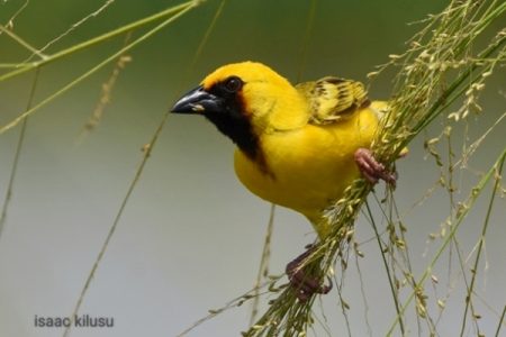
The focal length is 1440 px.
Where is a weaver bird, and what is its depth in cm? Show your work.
Pixel: (291, 140)
Edge pixels: (222, 66), (341, 194)
Size in the image = √((341 - 222)² + (194 - 66)²) = 175 px
Actual size ≈ 5.2 cm
Distance from the camera = focal length · actual size / size in the image = 1440 · 5.2 / 175 = 42.8 cm
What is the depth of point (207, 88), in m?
0.428
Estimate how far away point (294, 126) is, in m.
0.425
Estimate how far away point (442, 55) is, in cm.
29.8
